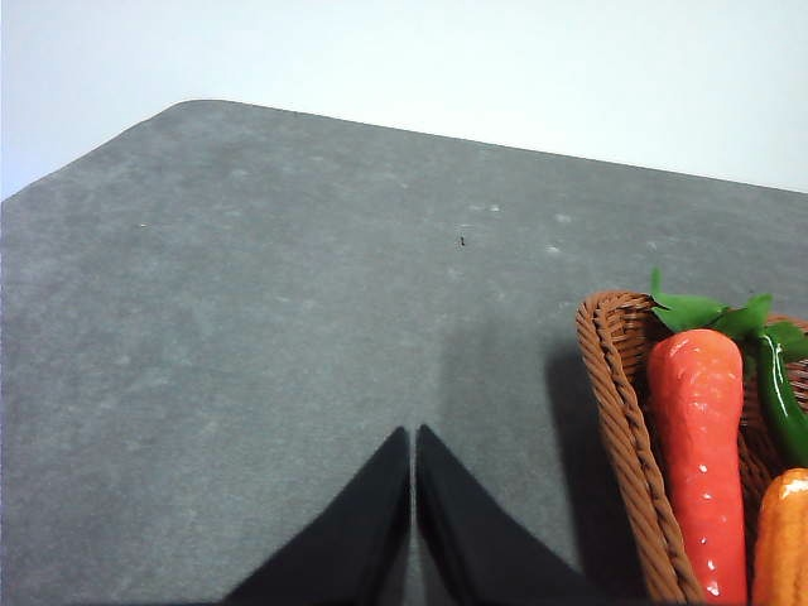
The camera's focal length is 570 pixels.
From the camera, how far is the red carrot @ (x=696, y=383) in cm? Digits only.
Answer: 25.4
